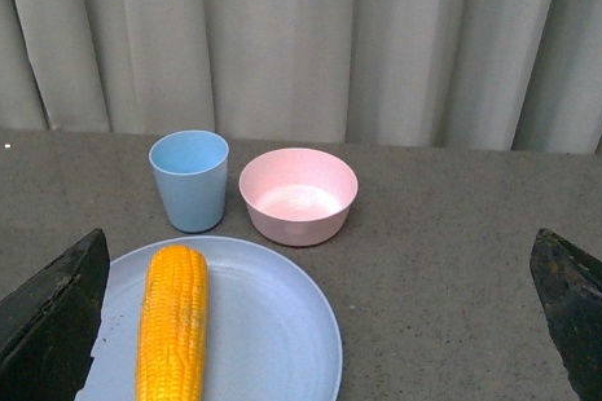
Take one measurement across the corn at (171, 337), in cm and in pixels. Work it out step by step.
True span: about 4.8 cm
Opposite edges: (139, 336), (206, 340)
Span in pixels = sqrt((206 - 139)^2 + (340 - 336)^2) = 67 px
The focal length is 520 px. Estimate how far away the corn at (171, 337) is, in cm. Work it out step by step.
Distance = focal length * true span / span in pixels = 520 * 4.8 / 67 = 37.3 cm
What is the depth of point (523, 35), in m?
0.580
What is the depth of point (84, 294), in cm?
8.8
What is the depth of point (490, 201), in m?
0.565
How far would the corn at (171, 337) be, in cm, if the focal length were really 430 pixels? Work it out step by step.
Distance = focal length * true span / span in pixels = 430 * 4.8 / 67 = 30.8 cm
